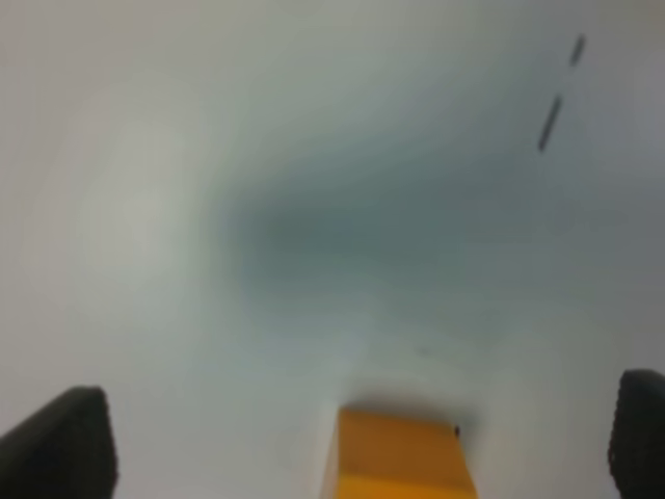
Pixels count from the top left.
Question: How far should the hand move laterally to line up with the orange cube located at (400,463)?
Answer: 1.7 centimeters to the right

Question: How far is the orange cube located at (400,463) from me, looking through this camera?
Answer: around 18.9 centimeters

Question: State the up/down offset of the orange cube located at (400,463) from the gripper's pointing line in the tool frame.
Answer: 5.6 centimeters down

